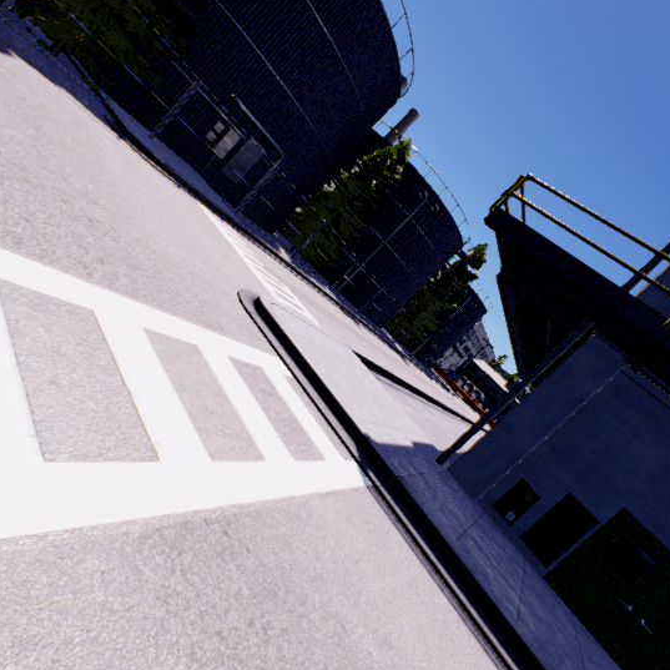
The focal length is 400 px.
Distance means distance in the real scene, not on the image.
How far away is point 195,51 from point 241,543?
2081 cm

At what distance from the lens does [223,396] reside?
4.78m

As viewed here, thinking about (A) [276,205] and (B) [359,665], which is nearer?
(B) [359,665]

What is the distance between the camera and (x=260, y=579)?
9.82 ft

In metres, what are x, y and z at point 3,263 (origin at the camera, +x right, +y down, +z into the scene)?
(-2.87, -0.62, 3.63)

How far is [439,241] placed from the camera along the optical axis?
123 feet

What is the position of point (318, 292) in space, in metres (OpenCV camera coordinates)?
(-0.86, -2.40, 22.62)

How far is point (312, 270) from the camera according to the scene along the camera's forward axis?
105ft

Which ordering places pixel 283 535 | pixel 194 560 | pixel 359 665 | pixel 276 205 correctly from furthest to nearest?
pixel 276 205, pixel 283 535, pixel 359 665, pixel 194 560

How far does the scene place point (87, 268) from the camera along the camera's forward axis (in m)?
4.70

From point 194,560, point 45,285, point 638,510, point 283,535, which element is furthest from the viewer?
point 638,510

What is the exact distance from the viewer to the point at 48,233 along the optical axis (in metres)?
4.63

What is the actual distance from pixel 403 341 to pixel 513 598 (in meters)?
45.2

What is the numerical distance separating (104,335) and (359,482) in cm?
388

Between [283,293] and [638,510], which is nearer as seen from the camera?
[638,510]

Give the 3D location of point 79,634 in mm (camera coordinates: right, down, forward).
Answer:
(-1182, 1391, 1923)

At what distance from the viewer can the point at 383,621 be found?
12.1 ft

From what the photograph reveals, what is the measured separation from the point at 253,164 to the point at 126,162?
11.2 meters

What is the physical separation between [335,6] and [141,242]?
720 inches

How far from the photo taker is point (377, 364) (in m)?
15.7

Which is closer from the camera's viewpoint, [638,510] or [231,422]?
[231,422]

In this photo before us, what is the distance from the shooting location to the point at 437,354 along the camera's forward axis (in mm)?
58484

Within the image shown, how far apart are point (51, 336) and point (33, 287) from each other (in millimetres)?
649
